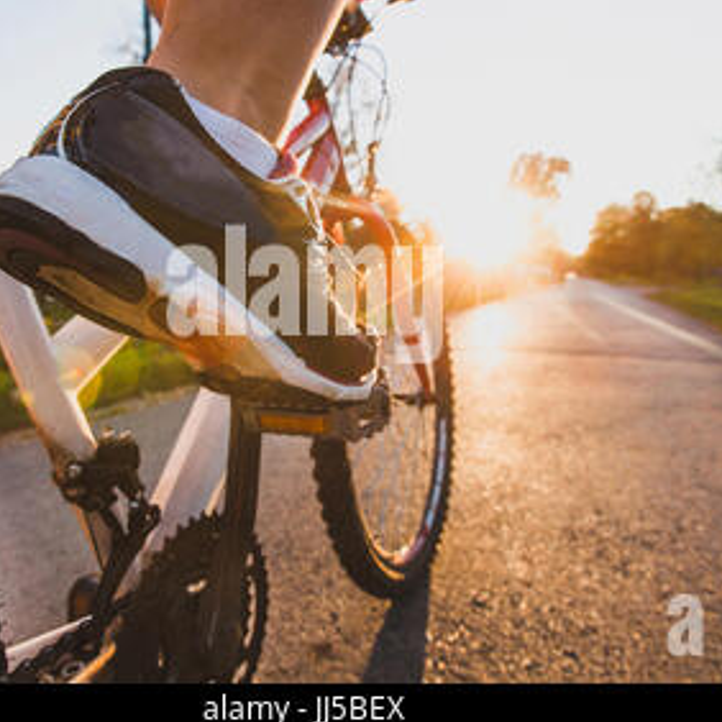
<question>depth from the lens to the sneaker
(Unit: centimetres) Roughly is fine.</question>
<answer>About 41 centimetres</answer>
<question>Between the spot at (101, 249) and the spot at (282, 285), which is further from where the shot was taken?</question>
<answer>The spot at (282, 285)</answer>
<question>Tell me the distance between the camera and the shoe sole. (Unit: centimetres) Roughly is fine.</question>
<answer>About 40 centimetres</answer>
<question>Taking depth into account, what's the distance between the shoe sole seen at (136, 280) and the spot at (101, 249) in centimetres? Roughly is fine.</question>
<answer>About 3 centimetres</answer>
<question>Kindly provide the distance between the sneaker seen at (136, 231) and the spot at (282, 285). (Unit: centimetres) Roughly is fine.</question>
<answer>About 11 centimetres</answer>
